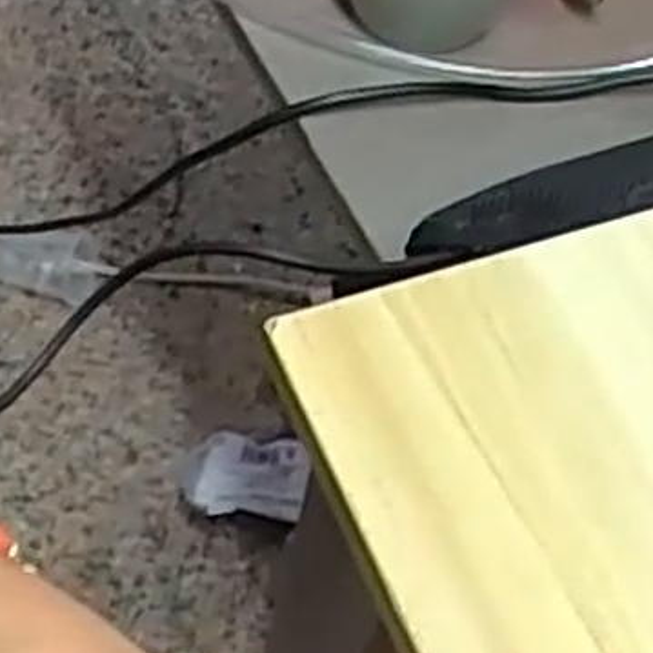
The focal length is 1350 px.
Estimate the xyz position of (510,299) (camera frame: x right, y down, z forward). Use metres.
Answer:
(0.049, -0.007, 0.367)

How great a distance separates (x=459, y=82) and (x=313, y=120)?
72 mm

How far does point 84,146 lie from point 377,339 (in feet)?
3.18

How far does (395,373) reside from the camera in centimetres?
35.4

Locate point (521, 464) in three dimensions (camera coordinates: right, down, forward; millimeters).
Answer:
(49, 35, 346)

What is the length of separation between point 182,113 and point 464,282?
968 mm

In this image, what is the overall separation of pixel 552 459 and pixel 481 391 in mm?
24

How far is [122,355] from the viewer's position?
1.18m

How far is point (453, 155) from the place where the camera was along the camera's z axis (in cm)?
65.7

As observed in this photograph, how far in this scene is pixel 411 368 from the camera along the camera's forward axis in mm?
355

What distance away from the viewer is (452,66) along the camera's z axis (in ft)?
2.12

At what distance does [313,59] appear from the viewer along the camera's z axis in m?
0.66

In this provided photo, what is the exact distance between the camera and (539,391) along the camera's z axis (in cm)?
35.4

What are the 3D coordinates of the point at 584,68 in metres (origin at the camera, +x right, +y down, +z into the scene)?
(0.126, -0.126, 0.663)

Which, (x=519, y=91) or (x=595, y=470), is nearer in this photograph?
(x=595, y=470)

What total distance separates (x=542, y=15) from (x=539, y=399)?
0.38 m

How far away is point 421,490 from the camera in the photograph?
0.34 meters

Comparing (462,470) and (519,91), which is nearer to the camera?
(462,470)

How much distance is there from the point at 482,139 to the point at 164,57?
75.8 cm

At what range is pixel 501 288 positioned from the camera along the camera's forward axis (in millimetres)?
371
